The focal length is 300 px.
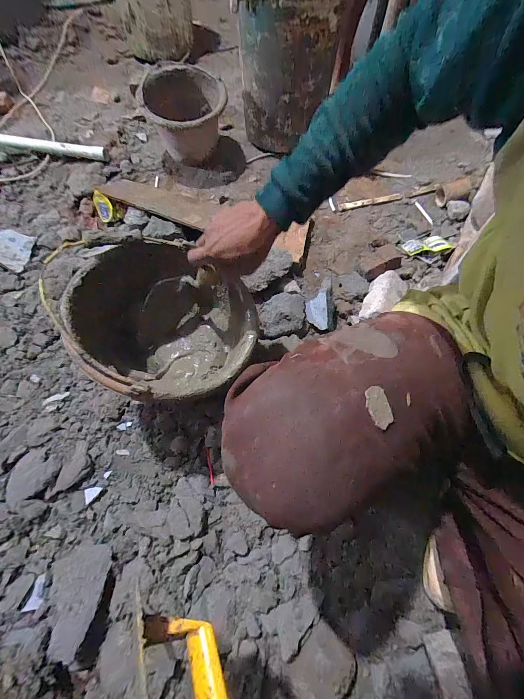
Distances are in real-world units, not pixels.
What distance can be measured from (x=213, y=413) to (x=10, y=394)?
1.289 feet

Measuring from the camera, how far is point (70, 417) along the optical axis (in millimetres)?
555

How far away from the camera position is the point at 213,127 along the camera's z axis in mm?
820

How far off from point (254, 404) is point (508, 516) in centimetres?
32.8

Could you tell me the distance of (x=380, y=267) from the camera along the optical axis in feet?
2.54

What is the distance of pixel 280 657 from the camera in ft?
1.46

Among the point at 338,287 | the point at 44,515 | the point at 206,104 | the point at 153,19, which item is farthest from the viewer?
the point at 153,19

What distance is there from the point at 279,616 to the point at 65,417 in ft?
1.65

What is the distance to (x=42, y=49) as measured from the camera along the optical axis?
47.26 inches

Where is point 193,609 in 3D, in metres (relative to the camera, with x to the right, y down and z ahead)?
(-0.107, 0.403, 0.458)

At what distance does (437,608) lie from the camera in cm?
47.6

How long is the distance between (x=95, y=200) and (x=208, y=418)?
0.67 m

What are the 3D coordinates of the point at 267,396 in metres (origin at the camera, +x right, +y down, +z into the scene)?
(0.004, 0.032, 0.201)

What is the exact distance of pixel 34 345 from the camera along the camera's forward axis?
24.41 inches

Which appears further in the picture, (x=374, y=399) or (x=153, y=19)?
(x=153, y=19)

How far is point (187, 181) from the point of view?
2.921 ft

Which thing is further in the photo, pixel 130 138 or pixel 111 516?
pixel 130 138

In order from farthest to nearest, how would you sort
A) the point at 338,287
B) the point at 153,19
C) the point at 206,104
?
the point at 153,19 → the point at 206,104 → the point at 338,287

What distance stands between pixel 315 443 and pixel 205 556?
17.77 inches

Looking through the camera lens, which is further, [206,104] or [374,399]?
[206,104]

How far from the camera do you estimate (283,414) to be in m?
0.19

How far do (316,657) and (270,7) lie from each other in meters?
1.25

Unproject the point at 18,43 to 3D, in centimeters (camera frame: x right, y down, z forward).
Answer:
(-95.5, -120.0, 115.9)
